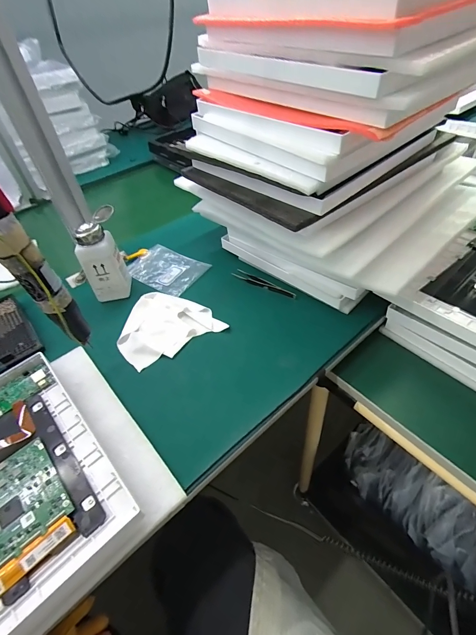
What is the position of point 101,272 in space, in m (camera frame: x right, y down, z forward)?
(-0.206, -0.068, 0.484)

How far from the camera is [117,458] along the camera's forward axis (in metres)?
0.350

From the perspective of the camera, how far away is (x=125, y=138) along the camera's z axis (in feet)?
3.402

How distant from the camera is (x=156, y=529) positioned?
304 mm

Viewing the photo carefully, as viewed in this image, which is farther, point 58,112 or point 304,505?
point 304,505

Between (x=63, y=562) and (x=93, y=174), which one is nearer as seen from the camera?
(x=63, y=562)

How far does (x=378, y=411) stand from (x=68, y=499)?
359mm

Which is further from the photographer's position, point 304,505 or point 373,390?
point 304,505

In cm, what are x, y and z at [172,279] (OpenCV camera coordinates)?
(-11.4, -6.5, 55.6)

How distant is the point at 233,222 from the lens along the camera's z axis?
0.524 m

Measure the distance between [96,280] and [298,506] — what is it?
82.0 cm

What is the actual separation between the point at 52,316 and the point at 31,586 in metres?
0.239

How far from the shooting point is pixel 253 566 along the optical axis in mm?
432

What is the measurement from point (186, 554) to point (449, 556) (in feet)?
1.474

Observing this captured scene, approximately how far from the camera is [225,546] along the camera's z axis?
22.39 inches

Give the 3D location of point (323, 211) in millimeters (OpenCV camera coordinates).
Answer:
(103, -128, 388)

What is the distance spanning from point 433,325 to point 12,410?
0.533 metres

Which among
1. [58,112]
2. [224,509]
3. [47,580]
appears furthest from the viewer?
[58,112]

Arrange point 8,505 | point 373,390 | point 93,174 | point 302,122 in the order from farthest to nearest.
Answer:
point 93,174 > point 373,390 > point 302,122 > point 8,505

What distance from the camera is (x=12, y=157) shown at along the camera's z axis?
2.361 feet

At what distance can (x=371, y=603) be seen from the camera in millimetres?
822

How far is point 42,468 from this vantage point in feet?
1.054

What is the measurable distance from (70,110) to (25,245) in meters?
0.663
